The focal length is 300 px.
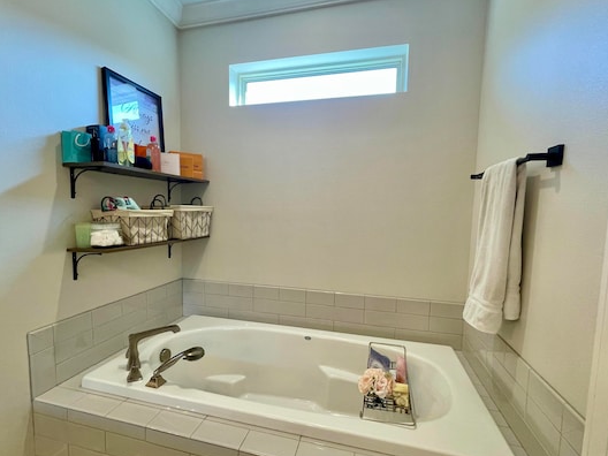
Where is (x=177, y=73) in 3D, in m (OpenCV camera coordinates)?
(-0.89, -1.08, 2.10)

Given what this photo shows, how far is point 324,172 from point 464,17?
1111 millimetres

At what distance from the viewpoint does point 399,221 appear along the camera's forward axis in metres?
1.82

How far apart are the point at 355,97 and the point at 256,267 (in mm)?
1254

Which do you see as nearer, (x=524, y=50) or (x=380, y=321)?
(x=524, y=50)

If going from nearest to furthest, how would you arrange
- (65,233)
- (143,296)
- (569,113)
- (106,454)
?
(569,113), (106,454), (65,233), (143,296)

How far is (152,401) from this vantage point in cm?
119

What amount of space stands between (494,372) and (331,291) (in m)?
0.93

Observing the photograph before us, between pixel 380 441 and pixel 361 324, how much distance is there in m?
0.91

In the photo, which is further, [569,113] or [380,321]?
[380,321]

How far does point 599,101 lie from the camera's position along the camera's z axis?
797 mm

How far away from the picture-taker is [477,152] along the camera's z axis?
1.72 metres

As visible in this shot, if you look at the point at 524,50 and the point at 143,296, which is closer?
the point at 524,50

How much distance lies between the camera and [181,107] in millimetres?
2116

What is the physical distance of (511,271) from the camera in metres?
1.13

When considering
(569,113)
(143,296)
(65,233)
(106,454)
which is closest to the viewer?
(569,113)

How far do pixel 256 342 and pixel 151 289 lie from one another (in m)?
0.75

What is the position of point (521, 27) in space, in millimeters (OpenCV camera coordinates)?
(865, -800, 1260)

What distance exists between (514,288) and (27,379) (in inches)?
77.6

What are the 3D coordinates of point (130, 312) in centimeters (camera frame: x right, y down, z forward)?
(-101, 50, 169)

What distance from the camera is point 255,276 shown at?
2051mm

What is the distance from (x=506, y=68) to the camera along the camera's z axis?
4.54 feet

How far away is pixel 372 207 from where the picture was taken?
6.07 ft
